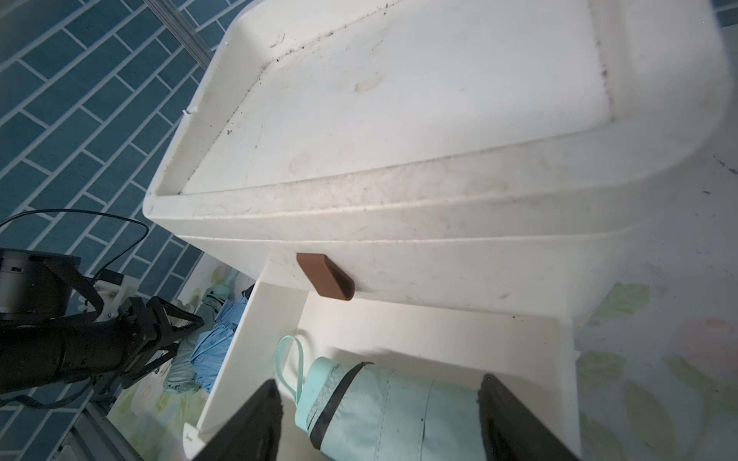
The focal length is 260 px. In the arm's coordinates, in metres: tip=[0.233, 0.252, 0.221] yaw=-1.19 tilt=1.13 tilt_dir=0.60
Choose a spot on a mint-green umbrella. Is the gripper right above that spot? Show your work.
Mint-green umbrella: pixel (400, 415)
Going straight down, the gripper lands at: (437, 409)
Error right in the picture ≈ -0.026 m
Error up in the picture ≈ -0.004 m
Picture right, in the arm's axes = (cos(yaw), sin(yaw)) = (cos(-1.19), sin(-1.19)) = (0.372, -0.928)
Picture up, in the arm's axes = (-sin(yaw), cos(yaw)) = (0.928, 0.372)
Move = error right × picture right + error up × picture up = -0.026 × (0.372, -0.928) + (-0.004) × (0.928, 0.372) = (-0.013, 0.023) m
Goal = tip + move = (0.233, 0.252) + (-0.013, 0.023) = (0.220, 0.275) m
Distance to move = √((-0.013)² + 0.023²) = 0.026 m
Lined up (within 0.02 m)? 0.026 ≥ 0.02, so no
